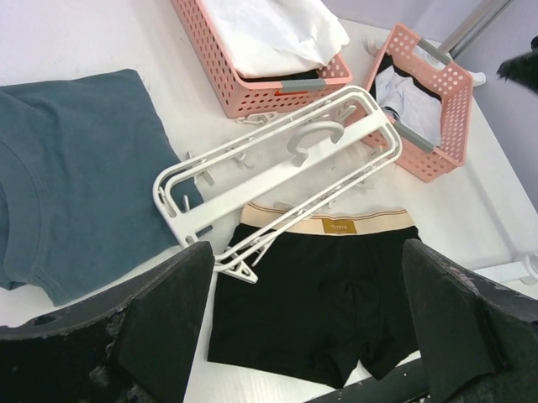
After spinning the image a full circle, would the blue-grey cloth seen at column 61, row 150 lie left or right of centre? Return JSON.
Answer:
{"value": "left"}
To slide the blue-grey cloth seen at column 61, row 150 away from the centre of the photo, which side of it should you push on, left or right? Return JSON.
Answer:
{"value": "right"}
